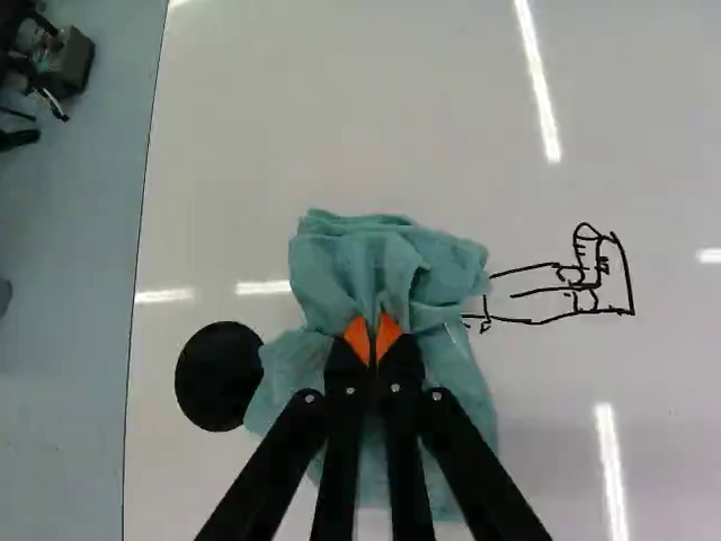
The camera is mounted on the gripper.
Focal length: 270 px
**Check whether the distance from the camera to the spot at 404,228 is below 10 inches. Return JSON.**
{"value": true}

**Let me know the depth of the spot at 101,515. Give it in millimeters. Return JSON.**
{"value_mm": 1008}

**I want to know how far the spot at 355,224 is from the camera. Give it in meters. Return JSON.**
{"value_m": 0.213}

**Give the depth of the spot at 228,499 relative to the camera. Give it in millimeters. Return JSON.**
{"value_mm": 85}

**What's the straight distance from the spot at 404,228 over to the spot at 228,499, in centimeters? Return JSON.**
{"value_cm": 17.8}

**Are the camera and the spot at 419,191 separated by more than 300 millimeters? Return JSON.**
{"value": false}

